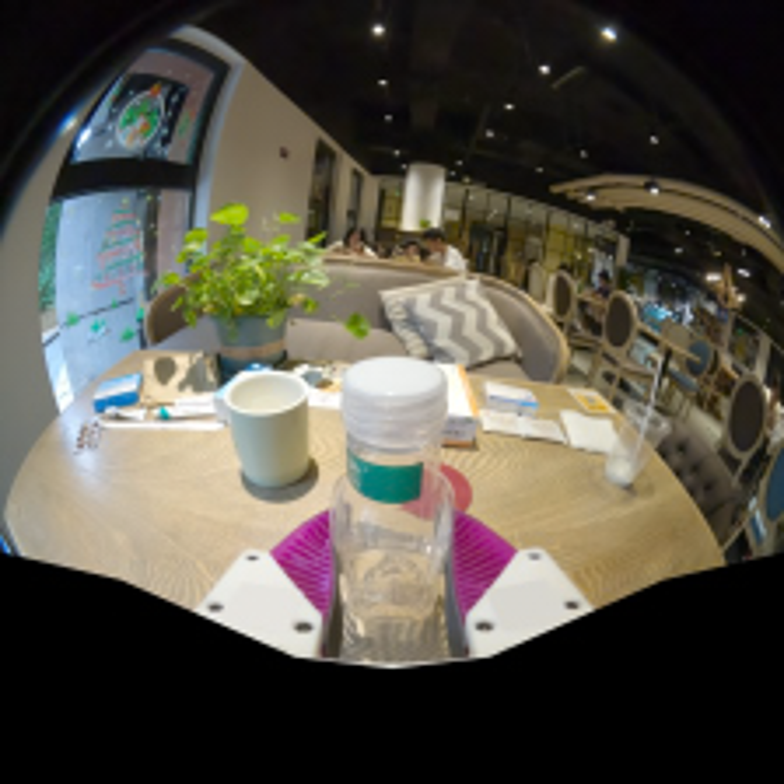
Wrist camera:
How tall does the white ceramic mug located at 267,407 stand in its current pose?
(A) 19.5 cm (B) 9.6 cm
B

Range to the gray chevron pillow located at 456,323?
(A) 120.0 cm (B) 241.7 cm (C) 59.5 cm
A

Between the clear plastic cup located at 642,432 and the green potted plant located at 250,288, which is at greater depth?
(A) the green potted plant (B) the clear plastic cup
A

